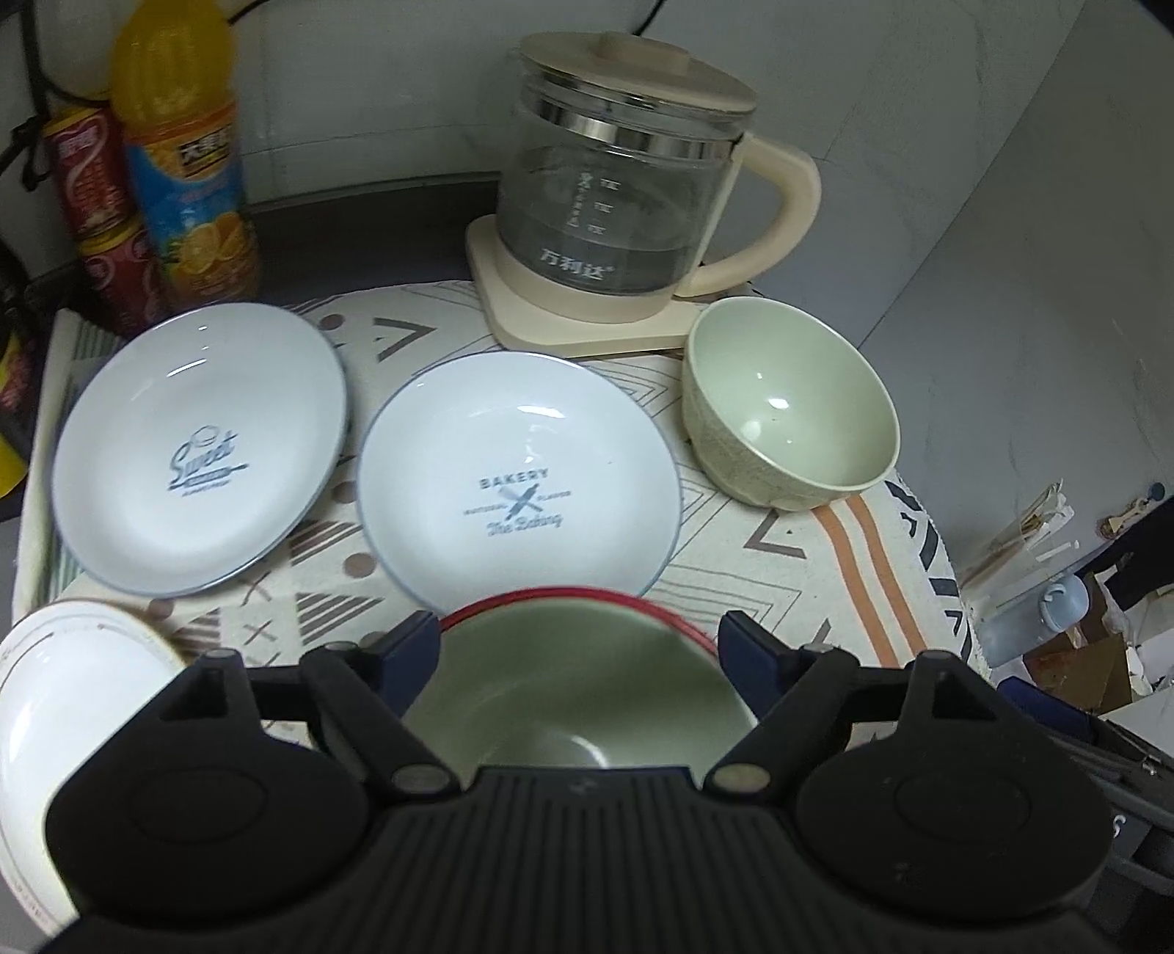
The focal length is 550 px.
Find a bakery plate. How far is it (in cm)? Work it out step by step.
Pixel: (518, 481)
Opposite edges: (358, 495), (675, 462)
Size in pixels = sqrt((675 - 358)^2 + (495 - 462)^2) = 319 px
Actual size: about 17.9 cm
Depth = focal length * actual size / size in pixels = 550 * 17.9 / 319 = 30.9 cm
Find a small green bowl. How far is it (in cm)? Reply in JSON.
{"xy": [793, 419], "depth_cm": 38.6}
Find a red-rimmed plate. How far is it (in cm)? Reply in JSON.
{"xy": [558, 596], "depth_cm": 20.5}
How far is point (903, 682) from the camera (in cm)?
8.6
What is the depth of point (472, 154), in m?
0.404
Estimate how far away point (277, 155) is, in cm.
32.5
